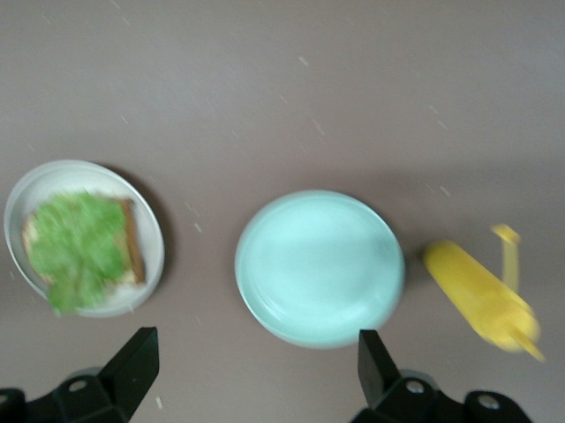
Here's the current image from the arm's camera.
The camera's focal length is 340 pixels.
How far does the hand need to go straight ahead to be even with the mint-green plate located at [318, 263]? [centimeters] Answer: 26.4 centimeters.
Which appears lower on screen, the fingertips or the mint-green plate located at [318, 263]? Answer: The fingertips.
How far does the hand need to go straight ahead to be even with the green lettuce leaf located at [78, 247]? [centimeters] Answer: 25.7 centimeters.
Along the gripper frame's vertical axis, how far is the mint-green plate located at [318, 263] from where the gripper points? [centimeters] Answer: Down 3.5 centimeters.
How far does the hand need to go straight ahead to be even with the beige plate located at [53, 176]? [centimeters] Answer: 26.2 centimeters.
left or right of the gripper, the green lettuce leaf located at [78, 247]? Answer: Left.
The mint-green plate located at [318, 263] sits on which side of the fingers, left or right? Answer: Right.
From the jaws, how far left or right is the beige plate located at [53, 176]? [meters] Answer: Left 0.269 meters.
